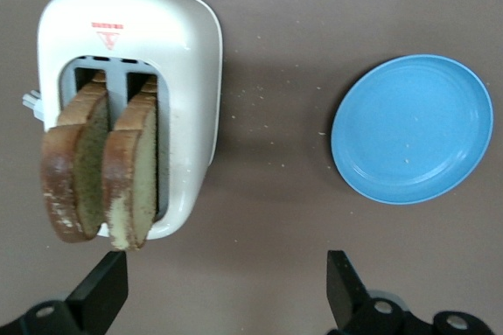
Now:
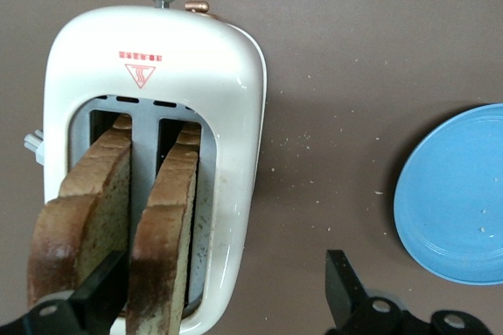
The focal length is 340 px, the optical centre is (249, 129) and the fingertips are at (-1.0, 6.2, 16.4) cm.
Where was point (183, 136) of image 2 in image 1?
[146, 86]
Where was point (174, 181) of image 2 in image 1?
[134, 114]
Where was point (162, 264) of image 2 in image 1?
[122, 163]
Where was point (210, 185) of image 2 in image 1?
[167, 121]
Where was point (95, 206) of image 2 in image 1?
[82, 132]
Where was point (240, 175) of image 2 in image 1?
[190, 113]
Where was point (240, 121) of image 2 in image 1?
[186, 72]
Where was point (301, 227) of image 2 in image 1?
[259, 165]
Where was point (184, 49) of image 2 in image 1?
[139, 19]
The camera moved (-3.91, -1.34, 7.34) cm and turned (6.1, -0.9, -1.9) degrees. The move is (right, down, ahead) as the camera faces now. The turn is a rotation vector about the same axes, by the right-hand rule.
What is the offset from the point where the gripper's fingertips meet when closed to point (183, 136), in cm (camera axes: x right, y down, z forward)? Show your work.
Same point in image 1: (146, 86)
Lens distortion: small
Corrected for the turn = (146, 86) rotated by (-6.1, 0.9, 1.9) degrees = (153, 119)
Disparity in x = 153 - 183 = -30 px
Pixels from centre = 153 - 249 = -96 px
Depth = (focal length * move right - pixels from centre * move ahead) / disparity = (340 * (-3.91) - (-96) * 7.34) / (-30) = (-1329.4 - (-704.64)) / (-30) = -624.76 / (-30) = 20.8 cm
Right of the camera = (x - centre x) * depth / focal length = (183 - 249) * 20.8 / 340 = -4.0 cm
Down from the camera = (y - centre y) * depth / focal length = (136 - 129) * 20.8 / 340 = 0.4 cm
From the fingertips = (right, down, depth) - fingertips = (-4.0, 0.4, 20.8) - (-1.0, 6.2, 16.4) = (-3.0, -5.8, 4.4) cm
If I closed now, would that point be between the fingertips? no
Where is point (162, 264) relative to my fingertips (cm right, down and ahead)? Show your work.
Same point in image 1: (122, 163)
Lens distortion: small
Corrected for the turn = (122, 163) rotated by (-6.1, 0.9, 1.9) degrees = (124, 196)
Disparity in y = 196 - 264 = -68 px
Pixels from centre = 196 - 129 = 67 px
Depth = (focal length * move down - pixels from centre * move ahead) / disparity = (340 * (-1.34) - 67 * 7.34) / (-68) = (-455.6 - 491.78) / (-68) = -947.38 / (-68) = 13.9 cm
Right of the camera = (x - centre x) * depth / focal length = (162 - 249) * 13.9 / 340 = -3.6 cm
Down from the camera = (y - centre y) * depth / focal length = (264 - 129) * 13.9 / 340 = 5.5 cm
From the fingertips = (right, down, depth) - fingertips = (-3.6, 5.5, 13.9) - (-1.0, 6.2, 16.4) = (-2.6, -0.7, -2.5) cm
If I closed now, would that point be between the fingertips? maybe
